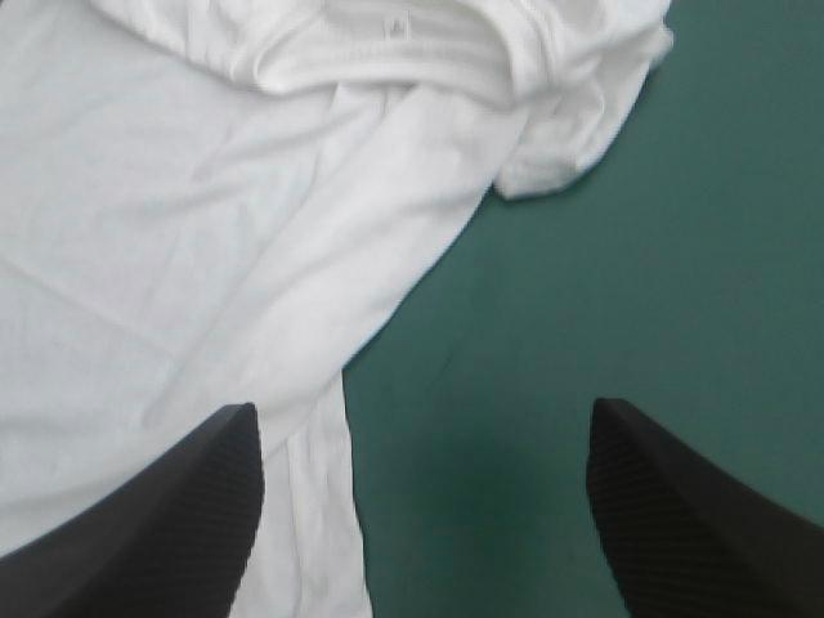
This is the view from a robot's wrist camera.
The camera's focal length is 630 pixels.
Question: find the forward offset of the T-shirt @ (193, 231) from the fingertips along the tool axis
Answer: 26.7 cm.

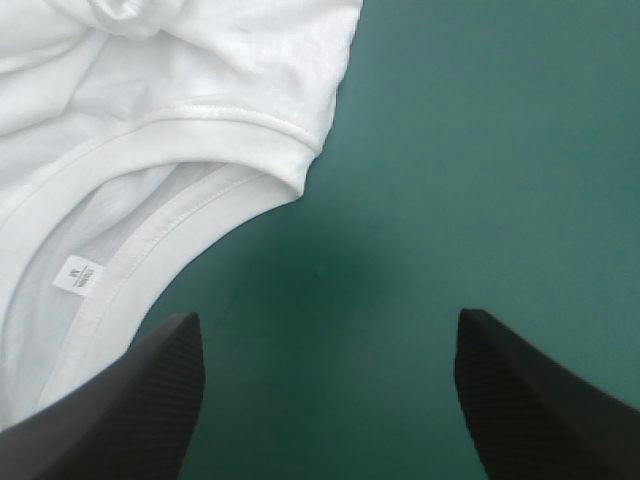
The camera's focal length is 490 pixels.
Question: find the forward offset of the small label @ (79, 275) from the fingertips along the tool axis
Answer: 9.6 cm.

